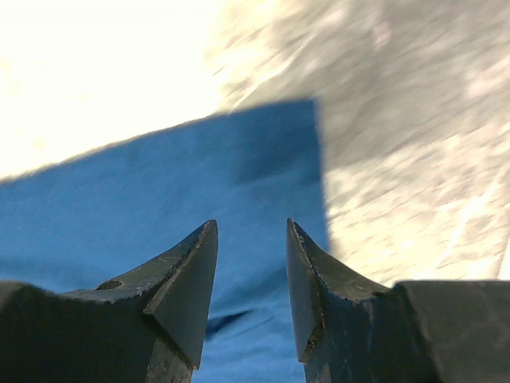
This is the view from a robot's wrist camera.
### If the end effector travels 58 mm straight along where it's pointed, does it stop short of the blue cloth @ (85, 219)? (yes/no)
No.

### With a tolerance of 44 mm, is the gripper pointed at the blue cloth? (yes/no)
No.

